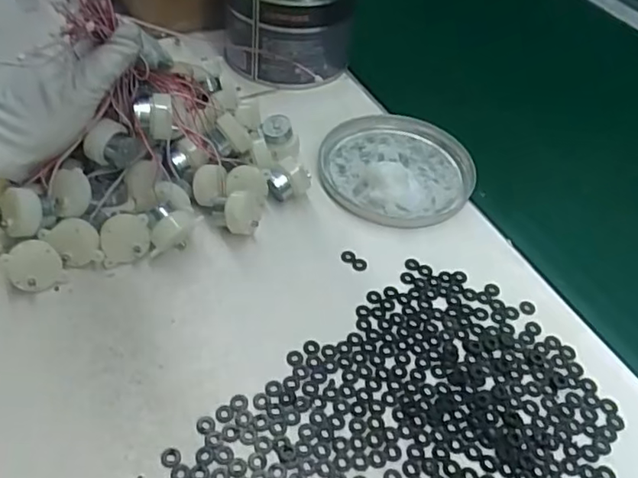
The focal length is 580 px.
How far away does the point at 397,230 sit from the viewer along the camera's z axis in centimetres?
45.1

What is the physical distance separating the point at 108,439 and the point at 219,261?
143mm

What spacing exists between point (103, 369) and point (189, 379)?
53 millimetres

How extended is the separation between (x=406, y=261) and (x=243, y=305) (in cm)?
12.4

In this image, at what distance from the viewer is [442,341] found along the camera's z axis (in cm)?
39.1

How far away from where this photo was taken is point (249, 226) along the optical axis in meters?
0.427

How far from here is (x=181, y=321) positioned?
37.9cm

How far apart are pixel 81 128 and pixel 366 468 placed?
0.277 m

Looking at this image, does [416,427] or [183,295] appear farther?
[183,295]

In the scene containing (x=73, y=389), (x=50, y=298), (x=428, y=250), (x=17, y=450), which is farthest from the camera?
(x=428, y=250)

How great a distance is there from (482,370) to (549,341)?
5.7 centimetres

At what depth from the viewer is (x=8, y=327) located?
0.361m

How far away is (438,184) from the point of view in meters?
0.494

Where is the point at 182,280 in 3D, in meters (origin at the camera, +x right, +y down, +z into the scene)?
(-0.095, 0.029, 0.403)

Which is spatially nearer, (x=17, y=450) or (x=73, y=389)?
(x=17, y=450)

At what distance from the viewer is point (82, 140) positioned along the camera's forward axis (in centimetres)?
39.4

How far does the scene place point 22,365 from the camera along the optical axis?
13.57 inches

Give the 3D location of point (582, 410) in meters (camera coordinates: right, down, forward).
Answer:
(0.163, 0.106, 0.366)

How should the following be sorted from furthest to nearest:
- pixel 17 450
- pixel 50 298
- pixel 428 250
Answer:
pixel 428 250
pixel 50 298
pixel 17 450

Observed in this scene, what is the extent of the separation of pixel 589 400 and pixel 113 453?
0.287 meters

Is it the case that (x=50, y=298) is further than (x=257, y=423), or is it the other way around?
(x=50, y=298)

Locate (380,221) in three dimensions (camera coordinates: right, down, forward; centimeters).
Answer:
(4.7, -1.3, 45.7)

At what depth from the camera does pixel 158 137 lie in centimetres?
41.5
